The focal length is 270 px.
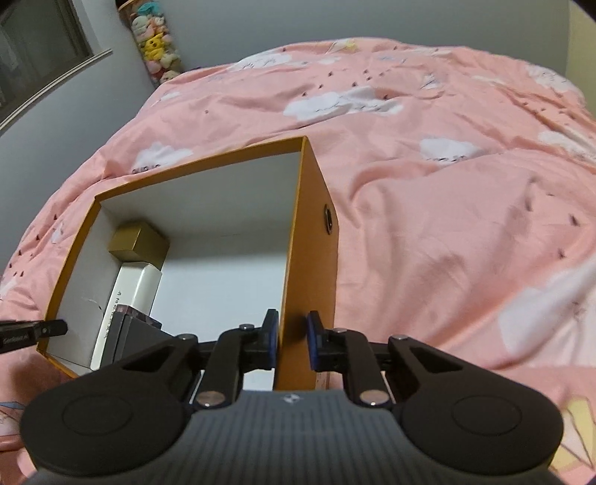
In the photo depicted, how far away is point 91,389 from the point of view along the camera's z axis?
4.8cm

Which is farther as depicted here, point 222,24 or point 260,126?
point 222,24

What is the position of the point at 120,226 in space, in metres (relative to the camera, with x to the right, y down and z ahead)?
(-0.242, -0.036, 0.337)

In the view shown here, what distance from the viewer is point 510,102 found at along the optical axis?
1.452 ft

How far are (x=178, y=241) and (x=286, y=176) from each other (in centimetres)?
20.6

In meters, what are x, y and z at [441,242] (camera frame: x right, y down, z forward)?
(0.116, -0.007, 0.196)

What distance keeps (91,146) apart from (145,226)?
1.570 meters

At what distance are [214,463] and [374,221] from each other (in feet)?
0.883

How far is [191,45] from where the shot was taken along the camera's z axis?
5.147 feet

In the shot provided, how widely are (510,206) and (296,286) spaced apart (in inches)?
7.90

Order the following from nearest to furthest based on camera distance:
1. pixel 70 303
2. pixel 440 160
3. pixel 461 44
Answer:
pixel 70 303, pixel 440 160, pixel 461 44

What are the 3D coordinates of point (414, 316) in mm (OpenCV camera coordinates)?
(92, 49, 195)

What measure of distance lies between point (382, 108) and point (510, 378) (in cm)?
49.6

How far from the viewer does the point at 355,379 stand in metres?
0.065

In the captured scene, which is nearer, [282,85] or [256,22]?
[282,85]

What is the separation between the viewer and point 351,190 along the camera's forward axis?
31.3 cm

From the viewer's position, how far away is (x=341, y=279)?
0.838ft

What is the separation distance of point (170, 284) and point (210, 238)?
0.078 metres

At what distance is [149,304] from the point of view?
31.2 cm

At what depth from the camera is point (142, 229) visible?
1.056 feet

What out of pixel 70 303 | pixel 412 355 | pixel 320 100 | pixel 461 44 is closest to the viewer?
pixel 412 355

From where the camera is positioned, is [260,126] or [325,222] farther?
[260,126]

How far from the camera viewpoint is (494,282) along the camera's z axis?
17.4 centimetres
